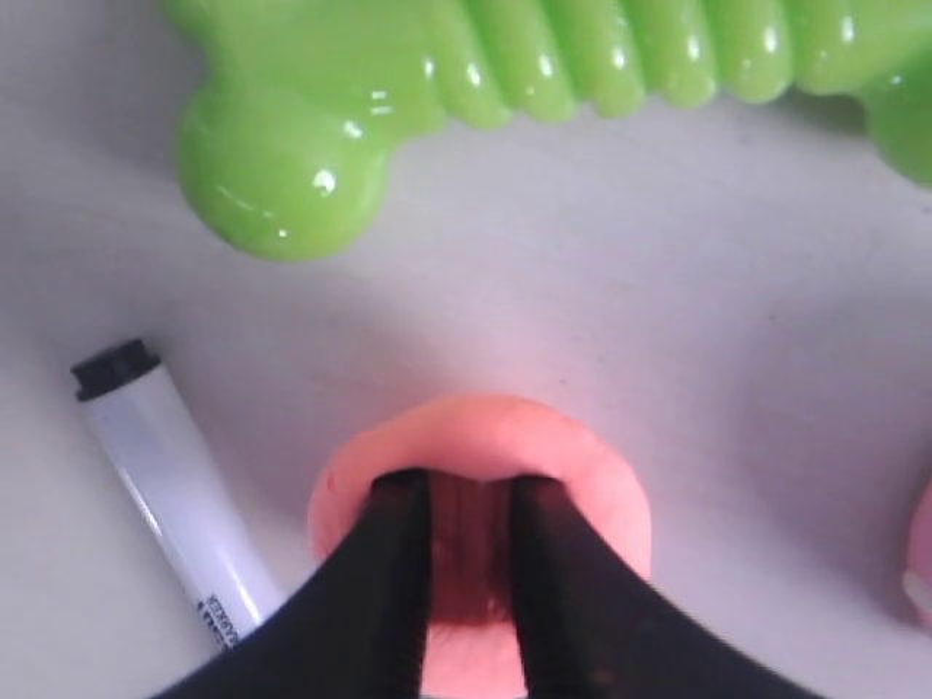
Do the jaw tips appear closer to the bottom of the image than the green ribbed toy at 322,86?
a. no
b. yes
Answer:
b
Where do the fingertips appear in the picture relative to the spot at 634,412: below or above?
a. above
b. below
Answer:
b
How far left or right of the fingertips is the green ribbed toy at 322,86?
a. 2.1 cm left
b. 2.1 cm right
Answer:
a
